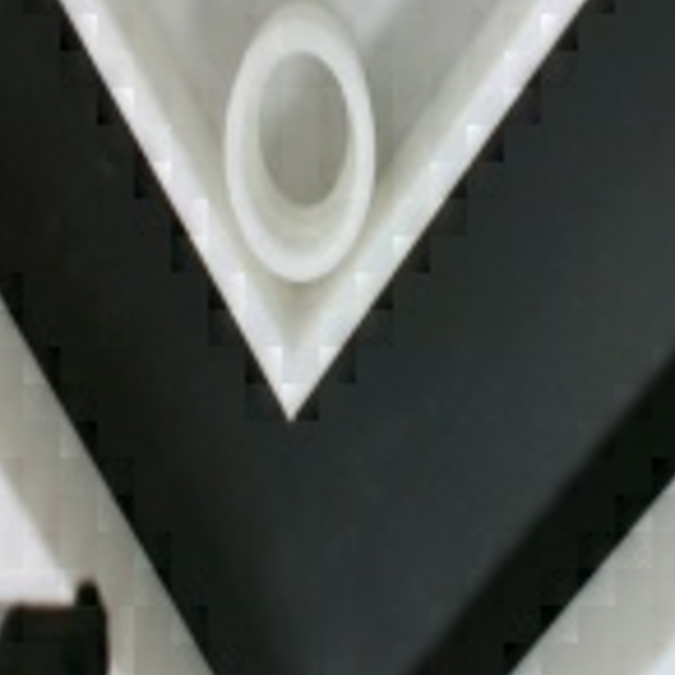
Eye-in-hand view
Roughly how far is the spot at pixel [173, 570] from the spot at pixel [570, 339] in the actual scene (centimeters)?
about 11.5 cm
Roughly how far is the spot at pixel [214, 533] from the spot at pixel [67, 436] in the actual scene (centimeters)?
about 4.2 cm
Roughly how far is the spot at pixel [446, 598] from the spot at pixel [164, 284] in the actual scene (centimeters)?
about 9.3 cm
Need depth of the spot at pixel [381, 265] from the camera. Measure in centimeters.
about 16.0 cm
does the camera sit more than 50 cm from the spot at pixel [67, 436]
nope
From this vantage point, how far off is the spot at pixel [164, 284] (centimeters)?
about 19.2 cm
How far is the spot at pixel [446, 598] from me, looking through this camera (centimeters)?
about 21.1 cm
